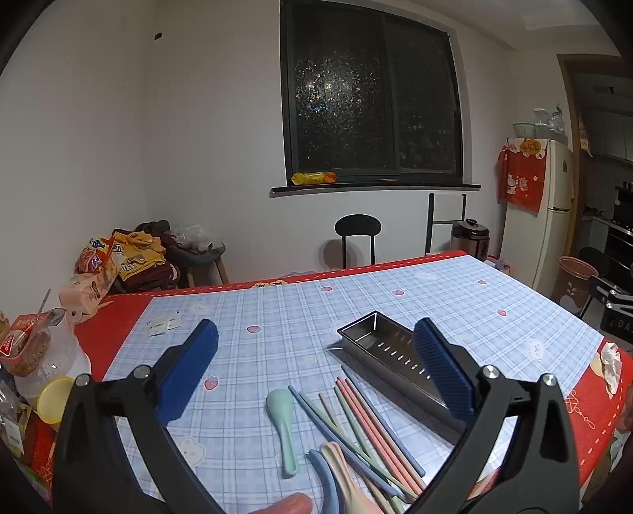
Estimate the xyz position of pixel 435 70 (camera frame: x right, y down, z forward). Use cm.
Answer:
(94.4, -145.1, 134.1)

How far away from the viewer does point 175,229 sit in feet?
3.591

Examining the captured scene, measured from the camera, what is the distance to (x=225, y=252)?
1.341 m

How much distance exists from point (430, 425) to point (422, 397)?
44mm

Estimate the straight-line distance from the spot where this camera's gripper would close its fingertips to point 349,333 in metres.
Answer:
0.305

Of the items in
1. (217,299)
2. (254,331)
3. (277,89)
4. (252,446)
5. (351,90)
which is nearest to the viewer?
(252,446)

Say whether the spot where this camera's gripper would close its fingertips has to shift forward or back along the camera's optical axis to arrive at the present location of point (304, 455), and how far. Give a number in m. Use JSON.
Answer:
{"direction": "forward", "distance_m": 0.089}

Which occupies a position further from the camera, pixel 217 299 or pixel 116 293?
pixel 116 293

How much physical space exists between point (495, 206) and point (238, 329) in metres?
2.222

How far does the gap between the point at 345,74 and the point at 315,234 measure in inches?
42.55

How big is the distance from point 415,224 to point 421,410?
4.839 feet

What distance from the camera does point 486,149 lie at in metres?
1.508

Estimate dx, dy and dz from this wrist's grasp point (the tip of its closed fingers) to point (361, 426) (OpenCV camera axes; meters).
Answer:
(0.059, 0.190, 0.124)

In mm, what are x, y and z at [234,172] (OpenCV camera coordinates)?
(-447, -442, 1232)

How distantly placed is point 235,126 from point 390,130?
100.1 cm

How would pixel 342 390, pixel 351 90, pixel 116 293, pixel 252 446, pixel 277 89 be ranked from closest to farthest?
1. pixel 252 446
2. pixel 342 390
3. pixel 116 293
4. pixel 277 89
5. pixel 351 90

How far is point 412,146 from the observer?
153.6cm

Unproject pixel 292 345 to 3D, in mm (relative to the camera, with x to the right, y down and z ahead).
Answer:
(-44, 169, 425)

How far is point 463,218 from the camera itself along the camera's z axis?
64.89 inches

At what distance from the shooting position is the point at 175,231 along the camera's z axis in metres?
1.070

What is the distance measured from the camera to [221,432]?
24.3 centimetres

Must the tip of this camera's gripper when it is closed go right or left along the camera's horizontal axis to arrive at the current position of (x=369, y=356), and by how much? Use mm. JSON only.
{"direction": "right", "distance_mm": 81}

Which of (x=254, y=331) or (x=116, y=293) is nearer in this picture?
(x=254, y=331)

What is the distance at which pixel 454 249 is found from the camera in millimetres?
1416

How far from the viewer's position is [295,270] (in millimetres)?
1486

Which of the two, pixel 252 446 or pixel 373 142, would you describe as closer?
pixel 252 446

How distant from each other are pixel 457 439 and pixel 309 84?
1.666 metres
